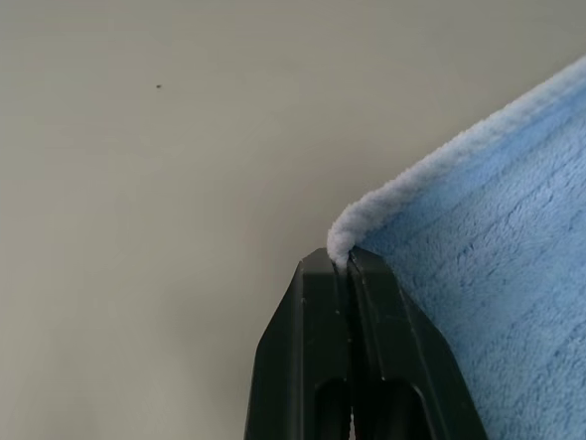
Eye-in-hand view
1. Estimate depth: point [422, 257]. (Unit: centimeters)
roughly 9.8 centimeters
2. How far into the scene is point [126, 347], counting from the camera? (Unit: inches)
roughly 4.6 inches
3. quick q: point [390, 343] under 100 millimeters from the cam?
yep
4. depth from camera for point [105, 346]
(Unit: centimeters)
roughly 11.8 centimeters
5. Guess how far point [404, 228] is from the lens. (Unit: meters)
roughly 0.098 meters
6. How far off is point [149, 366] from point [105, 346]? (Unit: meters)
roughly 0.018 meters
